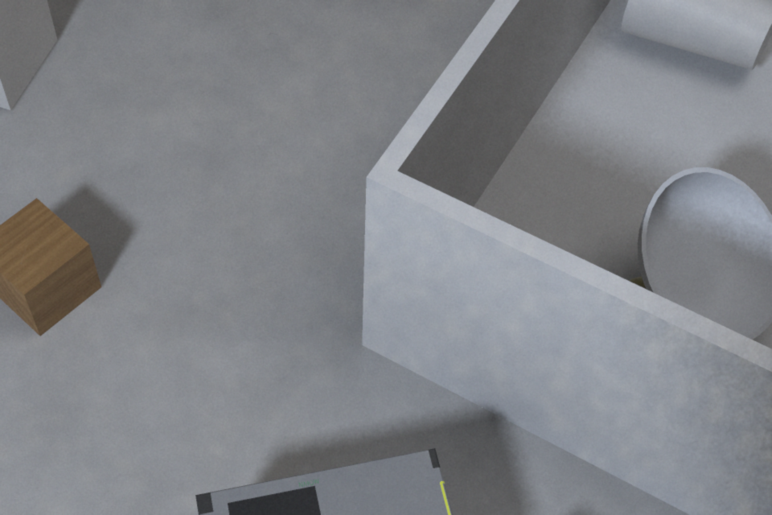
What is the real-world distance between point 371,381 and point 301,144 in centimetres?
18.2

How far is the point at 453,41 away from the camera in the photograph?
93.1cm

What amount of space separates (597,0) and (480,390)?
31.1cm

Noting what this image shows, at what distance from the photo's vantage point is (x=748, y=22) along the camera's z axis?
34.20 inches

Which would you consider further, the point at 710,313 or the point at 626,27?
the point at 626,27

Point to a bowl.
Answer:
[710,249]

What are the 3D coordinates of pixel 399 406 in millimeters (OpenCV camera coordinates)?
(8, 88, 773)

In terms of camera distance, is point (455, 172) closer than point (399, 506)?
No

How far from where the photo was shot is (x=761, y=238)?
78.5 cm

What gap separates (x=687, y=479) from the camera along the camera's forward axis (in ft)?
2.339

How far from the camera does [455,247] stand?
2.161ft

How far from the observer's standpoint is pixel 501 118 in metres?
0.809

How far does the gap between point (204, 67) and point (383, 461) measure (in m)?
0.358

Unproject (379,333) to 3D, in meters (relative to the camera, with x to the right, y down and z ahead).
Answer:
(-0.004, 0.045, 0.772)

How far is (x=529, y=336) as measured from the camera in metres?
0.686

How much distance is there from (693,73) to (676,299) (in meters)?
0.216

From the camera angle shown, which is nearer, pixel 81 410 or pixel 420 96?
pixel 81 410

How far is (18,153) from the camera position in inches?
34.11
